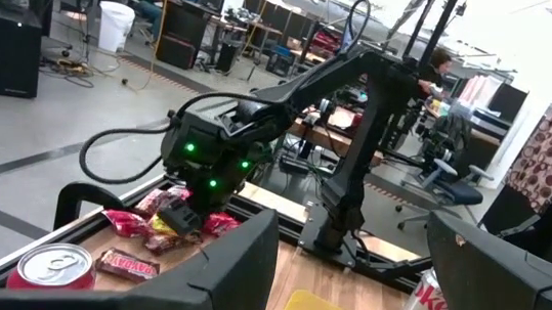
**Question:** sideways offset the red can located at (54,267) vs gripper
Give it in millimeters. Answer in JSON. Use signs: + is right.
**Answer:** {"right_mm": -264}

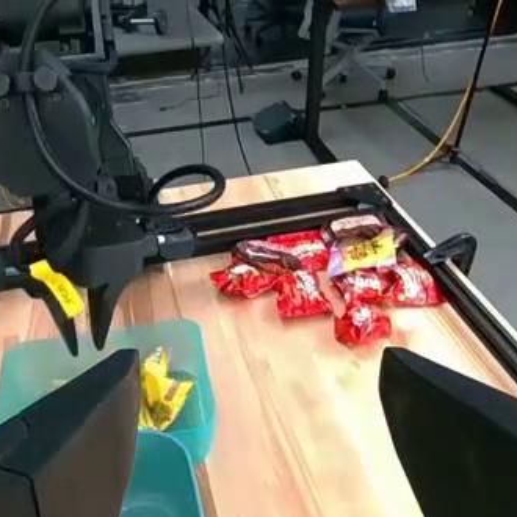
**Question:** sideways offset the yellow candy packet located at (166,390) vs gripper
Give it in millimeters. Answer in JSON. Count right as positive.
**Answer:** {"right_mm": -59}

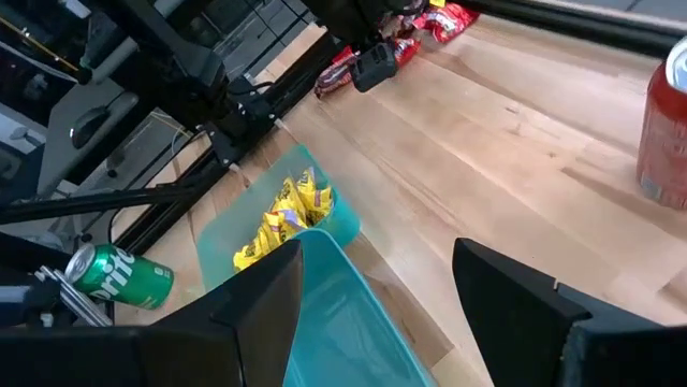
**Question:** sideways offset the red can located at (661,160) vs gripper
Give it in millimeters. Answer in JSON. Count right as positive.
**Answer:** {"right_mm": 198}

